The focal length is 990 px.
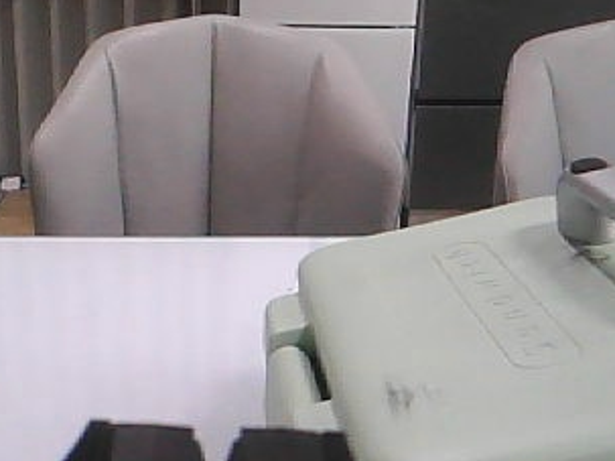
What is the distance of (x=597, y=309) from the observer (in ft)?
1.379

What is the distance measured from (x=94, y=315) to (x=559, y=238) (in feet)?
1.226

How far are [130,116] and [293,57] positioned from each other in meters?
0.235

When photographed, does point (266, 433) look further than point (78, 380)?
No

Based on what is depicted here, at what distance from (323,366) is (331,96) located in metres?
0.927

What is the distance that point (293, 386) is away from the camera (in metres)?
0.446

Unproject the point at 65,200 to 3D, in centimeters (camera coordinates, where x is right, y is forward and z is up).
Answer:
(-31.4, 127.7, 4.0)

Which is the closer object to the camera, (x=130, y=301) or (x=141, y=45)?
(x=130, y=301)

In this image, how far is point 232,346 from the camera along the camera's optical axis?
0.695 m

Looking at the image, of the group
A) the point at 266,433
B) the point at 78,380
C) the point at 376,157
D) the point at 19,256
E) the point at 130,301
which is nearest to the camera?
the point at 266,433

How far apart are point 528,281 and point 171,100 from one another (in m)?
0.977

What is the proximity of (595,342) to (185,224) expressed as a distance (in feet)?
3.409

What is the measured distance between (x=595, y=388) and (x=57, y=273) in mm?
559

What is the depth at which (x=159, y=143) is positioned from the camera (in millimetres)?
1369

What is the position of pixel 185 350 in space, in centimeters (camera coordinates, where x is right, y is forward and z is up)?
(-8.4, 68.4, -8.3)

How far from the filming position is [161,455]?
0.344 feet

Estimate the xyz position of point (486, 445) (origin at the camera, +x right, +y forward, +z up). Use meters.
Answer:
(0.061, 0.346, -0.074)

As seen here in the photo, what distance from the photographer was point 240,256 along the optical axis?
892mm

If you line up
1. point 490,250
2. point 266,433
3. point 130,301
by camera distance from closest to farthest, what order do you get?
point 266,433, point 490,250, point 130,301

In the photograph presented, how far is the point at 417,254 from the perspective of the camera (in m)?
0.521

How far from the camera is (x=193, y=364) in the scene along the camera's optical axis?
662 millimetres

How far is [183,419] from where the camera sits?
1.919ft

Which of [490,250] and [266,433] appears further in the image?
[490,250]
